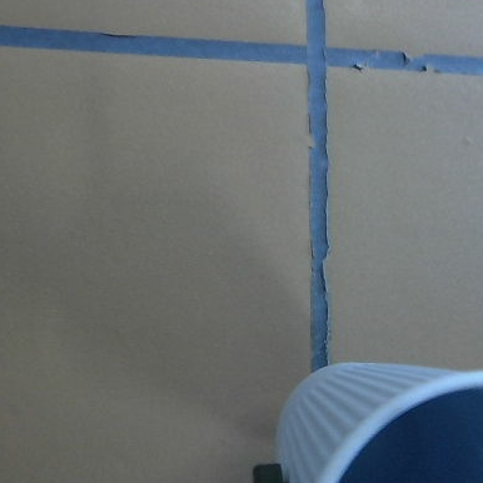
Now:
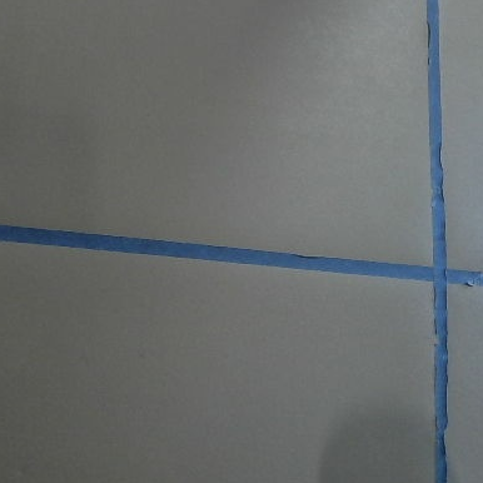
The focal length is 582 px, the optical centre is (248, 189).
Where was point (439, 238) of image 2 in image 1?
[315, 6]
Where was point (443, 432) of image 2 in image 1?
[322, 261]
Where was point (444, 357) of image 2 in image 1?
[323, 163]
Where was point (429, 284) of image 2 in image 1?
[301, 68]
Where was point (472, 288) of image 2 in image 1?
[363, 72]
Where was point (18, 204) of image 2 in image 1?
out of view
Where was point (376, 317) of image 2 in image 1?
[223, 113]
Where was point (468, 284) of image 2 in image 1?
[357, 67]
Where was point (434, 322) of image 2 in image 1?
[308, 118]
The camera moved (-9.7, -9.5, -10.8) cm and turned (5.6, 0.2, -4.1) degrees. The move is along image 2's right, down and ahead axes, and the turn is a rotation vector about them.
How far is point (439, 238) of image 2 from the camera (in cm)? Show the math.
Same point in image 1: (315, 6)
Lens distortion: small
Corrected for the turn = (315, 6) rotated by (-5.6, -0.2, 4.1) degrees = (322, 72)
Disparity in y = 72 - 238 = -166 px
Pixels from centre = 72 - 189 = -117 px
Depth = (focal length * move down - pixels from centre * move ahead) / disparity = (582 * (-9.5) - (-117) * (-10.8)) / (-166) = (-5529 - 1263.6) / (-166) = -6792.6 / (-166) = 40.9 cm
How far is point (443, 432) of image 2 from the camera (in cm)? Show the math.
Same point in image 1: (322, 261)
Lens distortion: small
Corrected for the turn = (322, 261) rotated by (-5.6, -0.2, 4.1) degrees = (314, 325)
Disparity in x = 314 - 443 = -129 px
Pixels from centre = 314 - 248 = 66 px
Depth = (focal length * move right - pixels from centre * move ahead) / disparity = (582 * (-9.7) - 66 * (-10.8)) / (-129) = (-5645.4 - (-712.8)) / (-129) = -4932.6 / (-129) = 38.2 cm
